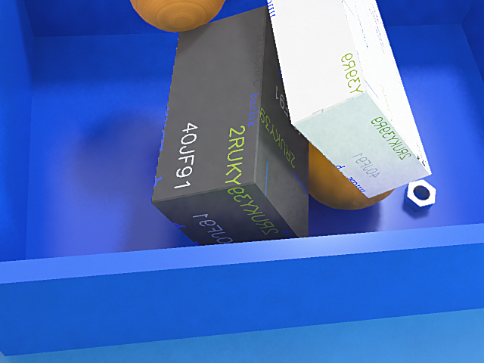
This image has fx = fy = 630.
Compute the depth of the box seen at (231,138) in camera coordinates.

0.330 m

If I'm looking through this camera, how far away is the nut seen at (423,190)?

0.458 m

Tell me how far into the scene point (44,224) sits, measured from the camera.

0.422 m

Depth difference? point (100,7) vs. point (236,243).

0.180 m

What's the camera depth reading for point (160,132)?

0.467 m

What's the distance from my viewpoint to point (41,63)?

0.487 m

